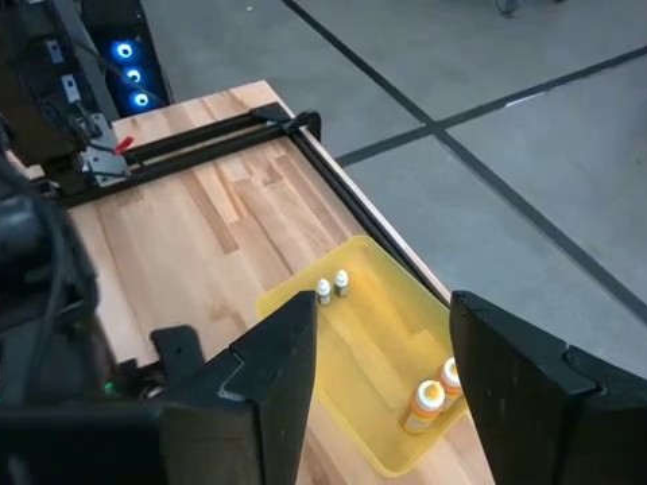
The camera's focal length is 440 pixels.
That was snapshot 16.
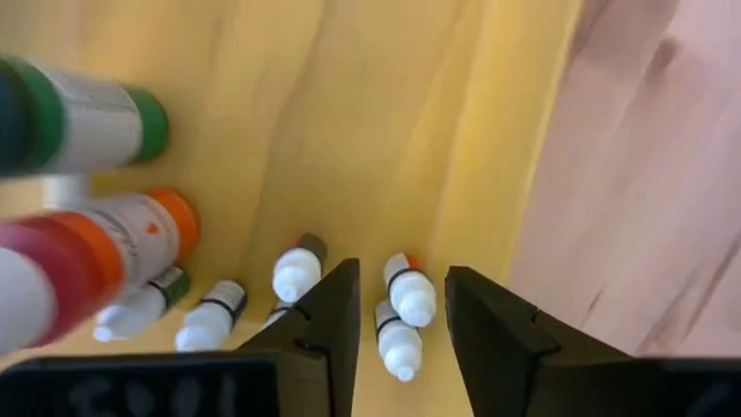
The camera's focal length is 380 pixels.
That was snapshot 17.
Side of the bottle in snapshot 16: right.
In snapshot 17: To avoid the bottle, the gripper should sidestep right.
